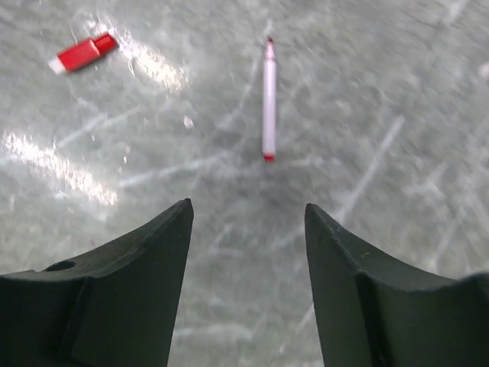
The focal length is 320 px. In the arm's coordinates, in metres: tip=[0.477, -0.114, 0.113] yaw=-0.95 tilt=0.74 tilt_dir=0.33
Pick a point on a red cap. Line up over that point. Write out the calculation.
Red cap: at (104, 44)
Spot straight below the gripper: (221, 172)
Offset right in the image ≈ -0.073 m
Offset up in the image ≈ 0.087 m
Image right, in the arm's axes = (cos(yaw), sin(yaw)) = (cos(-0.95), sin(-0.95)) = (0.582, -0.813)
Image up, in the arm's axes = (-sin(yaw), cos(yaw)) = (0.813, 0.582)
Move = offset right × image right + offset up × image up = -0.073 × (0.582, -0.813) + 0.087 × (0.813, 0.582) = (0.028, 0.110) m
Target = tip + move = (0.477, -0.114) + (0.028, 0.110) = (0.505, -0.004) m
Length of the move = √(0.028² + 0.110²) = 0.114 m
Lined up before moving (within 0.02 m)? 0.114 ≥ 0.02, so no
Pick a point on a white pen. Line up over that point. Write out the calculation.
White pen: at (269, 64)
Spot straight below the gripper: (221, 172)
Offset right in the image ≈ 0.035 m
Offset up in the image ≈ 0.080 m
Image right, in the arm's axes = (cos(yaw), sin(yaw)) = (cos(-0.95), sin(-0.95)) = (0.582, -0.813)
Image up, in the arm's axes = (-sin(yaw), cos(yaw)) = (0.813, 0.582)
Move = offset right × image right + offset up × image up = 0.035 × (0.582, -0.813) + 0.080 × (0.813, 0.582) = (0.085, 0.018) m
Target = tip + move = (0.477, -0.114) + (0.085, 0.018) = (0.562, -0.096) m
Length of the move = √(0.085² + 0.018²) = 0.087 m
Lined up before moving (within 0.02 m)? 0.087 ≥ 0.02, so no
